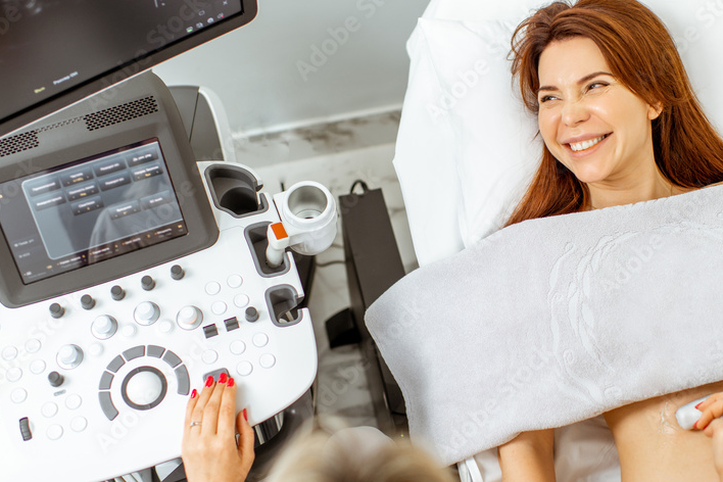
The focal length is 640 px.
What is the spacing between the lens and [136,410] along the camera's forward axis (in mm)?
1020

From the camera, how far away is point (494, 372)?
1.12m

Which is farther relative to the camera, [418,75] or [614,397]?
[418,75]

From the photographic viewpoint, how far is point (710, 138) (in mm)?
1248

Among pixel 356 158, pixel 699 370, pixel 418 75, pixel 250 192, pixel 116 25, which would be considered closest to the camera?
pixel 116 25

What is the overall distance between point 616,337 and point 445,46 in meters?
0.68

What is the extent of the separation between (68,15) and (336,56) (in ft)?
3.51

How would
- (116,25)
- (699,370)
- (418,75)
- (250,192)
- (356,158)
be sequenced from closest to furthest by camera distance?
(116,25)
(699,370)
(250,192)
(418,75)
(356,158)

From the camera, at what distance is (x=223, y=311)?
1.08m

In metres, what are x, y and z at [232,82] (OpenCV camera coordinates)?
(-0.35, -0.44, 1.79)

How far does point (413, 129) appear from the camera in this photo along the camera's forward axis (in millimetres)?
1468

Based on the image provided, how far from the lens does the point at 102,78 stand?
903 mm

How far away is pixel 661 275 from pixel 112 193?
36.2 inches

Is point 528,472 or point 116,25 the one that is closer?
point 116,25

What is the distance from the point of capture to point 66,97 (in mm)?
889

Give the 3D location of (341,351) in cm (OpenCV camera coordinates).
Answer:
(-6, 32, 188)

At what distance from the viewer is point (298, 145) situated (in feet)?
6.74

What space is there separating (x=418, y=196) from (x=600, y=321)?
0.52 m

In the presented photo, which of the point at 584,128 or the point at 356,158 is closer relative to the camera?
the point at 584,128

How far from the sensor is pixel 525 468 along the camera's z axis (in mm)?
1087

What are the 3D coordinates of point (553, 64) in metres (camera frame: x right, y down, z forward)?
(0.37, -0.34, 1.19)

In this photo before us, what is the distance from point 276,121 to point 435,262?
0.95m

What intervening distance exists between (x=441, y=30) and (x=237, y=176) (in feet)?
1.75
